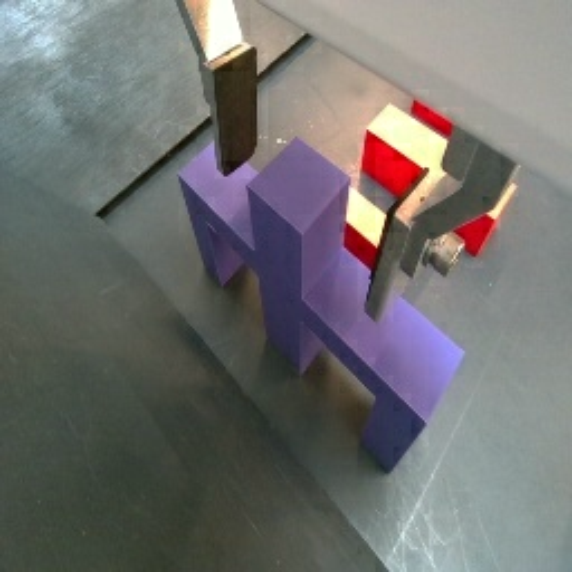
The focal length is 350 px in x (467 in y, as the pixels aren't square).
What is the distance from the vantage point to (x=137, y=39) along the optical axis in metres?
0.277

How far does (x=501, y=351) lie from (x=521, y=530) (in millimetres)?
75

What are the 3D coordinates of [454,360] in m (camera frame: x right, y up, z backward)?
(0.071, -0.022, -0.142)

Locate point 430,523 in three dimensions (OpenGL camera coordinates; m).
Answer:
(0.077, -0.090, -0.177)

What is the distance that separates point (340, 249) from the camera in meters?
0.166

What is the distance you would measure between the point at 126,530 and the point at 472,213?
12.5cm

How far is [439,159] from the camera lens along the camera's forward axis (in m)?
0.241

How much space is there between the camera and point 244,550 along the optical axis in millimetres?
128

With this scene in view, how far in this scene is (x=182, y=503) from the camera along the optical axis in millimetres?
128

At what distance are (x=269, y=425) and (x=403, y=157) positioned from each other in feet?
0.543

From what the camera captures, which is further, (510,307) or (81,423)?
(510,307)

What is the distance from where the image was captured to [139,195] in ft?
0.927

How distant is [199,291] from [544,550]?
219 millimetres

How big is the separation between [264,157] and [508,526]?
0.806ft

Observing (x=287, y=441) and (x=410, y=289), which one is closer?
(x=287, y=441)

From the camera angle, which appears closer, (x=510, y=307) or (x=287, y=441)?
(x=287, y=441)

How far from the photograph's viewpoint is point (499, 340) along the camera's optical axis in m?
0.216

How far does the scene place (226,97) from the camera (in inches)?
4.96

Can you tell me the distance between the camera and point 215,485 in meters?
0.142

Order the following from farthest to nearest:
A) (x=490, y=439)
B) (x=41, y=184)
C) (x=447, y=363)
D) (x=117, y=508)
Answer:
1. (x=41, y=184)
2. (x=490, y=439)
3. (x=447, y=363)
4. (x=117, y=508)

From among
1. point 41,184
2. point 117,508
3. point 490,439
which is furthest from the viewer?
point 41,184

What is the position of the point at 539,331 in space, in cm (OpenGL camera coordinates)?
(16.3, -2.0, -21.7)

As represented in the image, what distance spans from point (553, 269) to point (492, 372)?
0.080 meters
